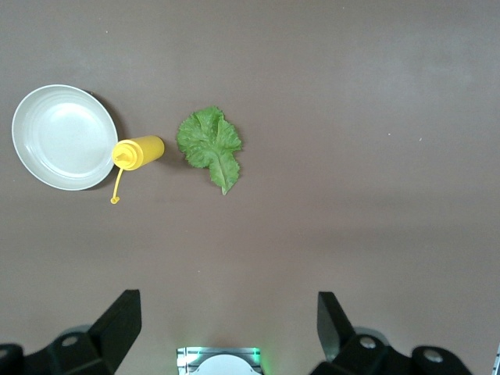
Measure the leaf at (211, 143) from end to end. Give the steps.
Real span ≈ 14.1 cm
Edges: (186, 118), (238, 170)
Apparent span = √((238 - 186)² + (170 - 118)²) = 74 px
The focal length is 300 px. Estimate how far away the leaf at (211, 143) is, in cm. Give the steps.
Distance from the camera = focal length × real span / apparent span = 300 × 14.1 / 74 = 57.2 cm
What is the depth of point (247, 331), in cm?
69.7
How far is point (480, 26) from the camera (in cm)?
55.5
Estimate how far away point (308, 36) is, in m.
0.555
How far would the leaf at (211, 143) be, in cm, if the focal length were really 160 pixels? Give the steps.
Distance from the camera = focal length × real span / apparent span = 160 × 14.1 / 74 = 30.5 cm
